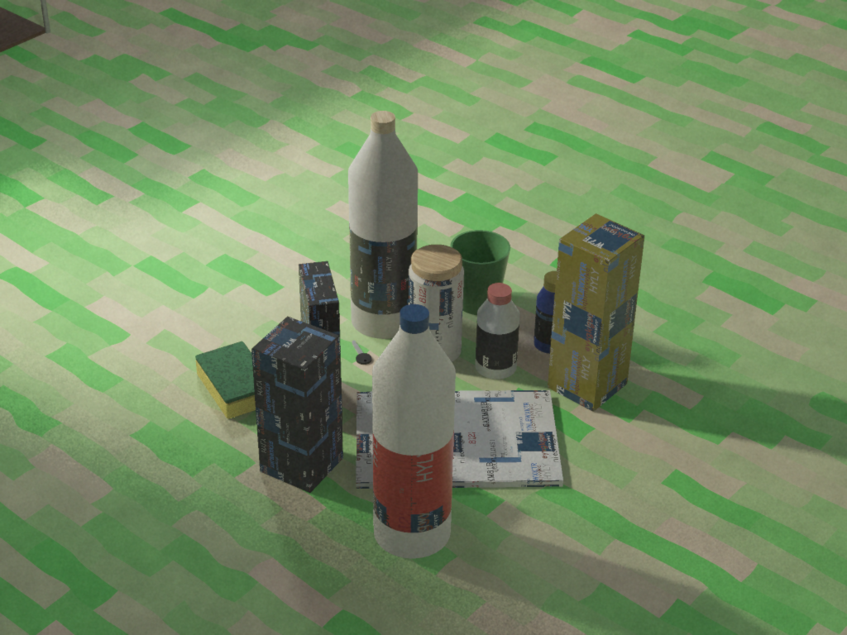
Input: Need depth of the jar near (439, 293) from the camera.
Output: 193 cm
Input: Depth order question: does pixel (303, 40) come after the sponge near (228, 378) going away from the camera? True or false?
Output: true
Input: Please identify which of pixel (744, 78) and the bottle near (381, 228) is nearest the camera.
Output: the bottle near (381, 228)
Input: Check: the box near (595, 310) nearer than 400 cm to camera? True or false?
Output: true
